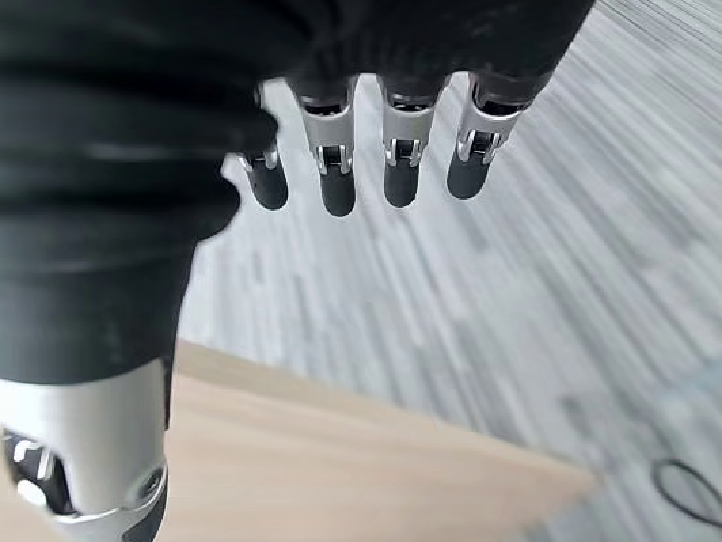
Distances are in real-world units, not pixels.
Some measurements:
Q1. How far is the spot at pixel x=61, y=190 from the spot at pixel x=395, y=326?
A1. 0.902 meters

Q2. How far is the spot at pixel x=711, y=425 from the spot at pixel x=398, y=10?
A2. 0.707 meters

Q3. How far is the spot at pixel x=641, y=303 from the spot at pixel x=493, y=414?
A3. 0.281 meters

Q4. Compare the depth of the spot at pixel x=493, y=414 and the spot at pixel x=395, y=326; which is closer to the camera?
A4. The spot at pixel x=493, y=414

